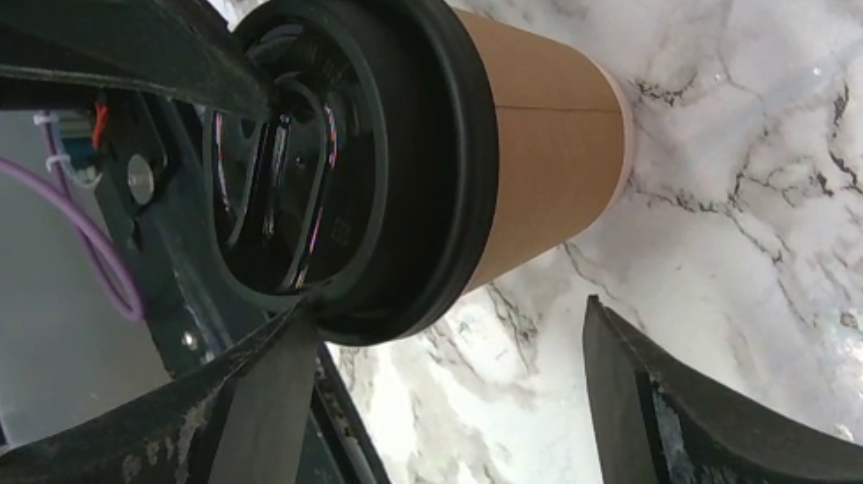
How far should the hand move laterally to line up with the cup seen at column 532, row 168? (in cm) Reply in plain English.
Estimate: 1.9 centimetres to the right.
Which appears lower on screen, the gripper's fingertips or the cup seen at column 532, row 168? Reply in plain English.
The gripper's fingertips are lower in the image.
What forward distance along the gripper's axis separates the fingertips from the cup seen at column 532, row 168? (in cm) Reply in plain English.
Something like 3.2 centimetres.
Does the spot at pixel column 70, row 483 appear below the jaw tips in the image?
Yes.
